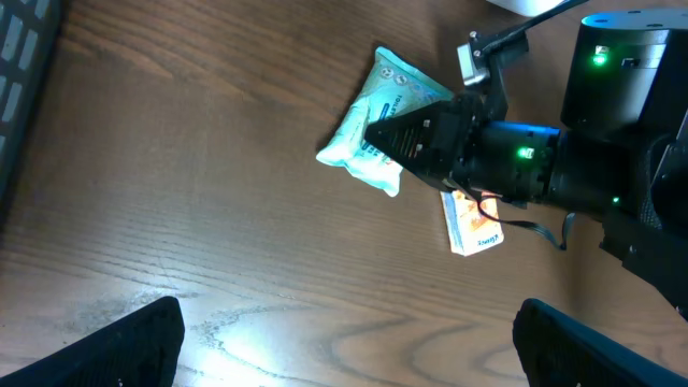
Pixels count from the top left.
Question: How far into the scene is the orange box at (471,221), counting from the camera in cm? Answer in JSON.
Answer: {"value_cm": 36.4}

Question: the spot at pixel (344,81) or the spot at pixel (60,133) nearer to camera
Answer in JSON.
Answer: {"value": "spot at pixel (60,133)"}

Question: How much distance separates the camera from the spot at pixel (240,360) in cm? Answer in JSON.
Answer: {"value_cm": 32.7}

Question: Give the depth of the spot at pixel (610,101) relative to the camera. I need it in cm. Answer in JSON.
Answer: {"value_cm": 18.5}

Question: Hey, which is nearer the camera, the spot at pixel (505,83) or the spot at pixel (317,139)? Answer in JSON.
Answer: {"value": "spot at pixel (317,139)"}

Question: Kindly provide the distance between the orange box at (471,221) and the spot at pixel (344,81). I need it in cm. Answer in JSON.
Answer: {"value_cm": 19.4}

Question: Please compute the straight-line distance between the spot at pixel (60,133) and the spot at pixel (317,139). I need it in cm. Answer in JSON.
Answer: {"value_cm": 21.1}

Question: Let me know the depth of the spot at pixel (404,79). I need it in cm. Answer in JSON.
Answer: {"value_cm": 33.4}

